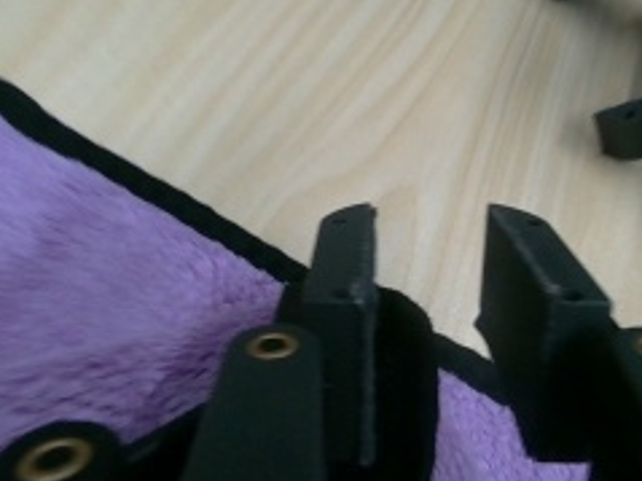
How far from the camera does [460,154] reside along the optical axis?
0.189 metres

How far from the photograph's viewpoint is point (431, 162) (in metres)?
0.184

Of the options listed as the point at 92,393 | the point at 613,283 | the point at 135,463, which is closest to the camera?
the point at 135,463

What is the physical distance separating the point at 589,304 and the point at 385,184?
0.107m

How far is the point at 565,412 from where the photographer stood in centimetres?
7.8

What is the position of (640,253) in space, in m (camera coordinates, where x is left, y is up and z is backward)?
(-0.107, -0.005, -0.185)

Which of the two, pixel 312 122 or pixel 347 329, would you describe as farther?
pixel 312 122

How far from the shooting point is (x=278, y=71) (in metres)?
0.189

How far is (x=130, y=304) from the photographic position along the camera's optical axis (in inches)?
5.35

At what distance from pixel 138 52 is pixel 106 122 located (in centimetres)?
2.9

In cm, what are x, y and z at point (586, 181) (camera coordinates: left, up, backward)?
(-9.4, 2.1, -19.6)

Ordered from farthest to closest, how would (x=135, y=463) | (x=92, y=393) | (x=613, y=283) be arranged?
(x=613, y=283) > (x=92, y=393) > (x=135, y=463)

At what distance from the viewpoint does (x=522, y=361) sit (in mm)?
84

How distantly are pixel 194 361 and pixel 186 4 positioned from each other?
122 mm

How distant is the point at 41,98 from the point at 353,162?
0.087 meters

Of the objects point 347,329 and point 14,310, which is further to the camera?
point 14,310

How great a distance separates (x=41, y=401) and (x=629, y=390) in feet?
0.358

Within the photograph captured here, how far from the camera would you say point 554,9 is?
0.249m

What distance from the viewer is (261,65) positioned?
18.8 cm

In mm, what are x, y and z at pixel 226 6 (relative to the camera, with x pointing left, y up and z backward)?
(31, 79, -198)

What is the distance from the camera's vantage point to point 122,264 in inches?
5.51

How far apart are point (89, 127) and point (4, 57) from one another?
33 mm

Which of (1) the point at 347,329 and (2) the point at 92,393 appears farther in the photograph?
(2) the point at 92,393
